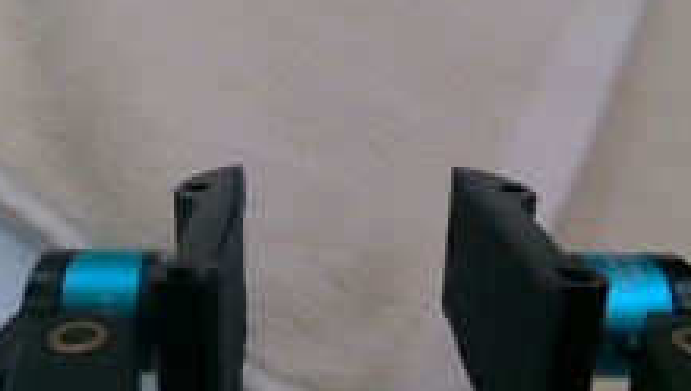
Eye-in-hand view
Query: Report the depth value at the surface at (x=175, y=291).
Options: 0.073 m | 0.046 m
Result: 0.073 m
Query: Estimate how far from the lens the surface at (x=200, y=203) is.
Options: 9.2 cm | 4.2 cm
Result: 9.2 cm
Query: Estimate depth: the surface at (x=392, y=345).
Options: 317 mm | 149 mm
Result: 149 mm
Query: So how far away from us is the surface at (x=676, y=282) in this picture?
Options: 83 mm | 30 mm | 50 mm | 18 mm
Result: 83 mm
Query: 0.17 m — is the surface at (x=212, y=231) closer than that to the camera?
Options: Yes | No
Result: Yes
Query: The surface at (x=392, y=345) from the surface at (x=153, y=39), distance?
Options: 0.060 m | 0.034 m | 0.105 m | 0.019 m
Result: 0.105 m
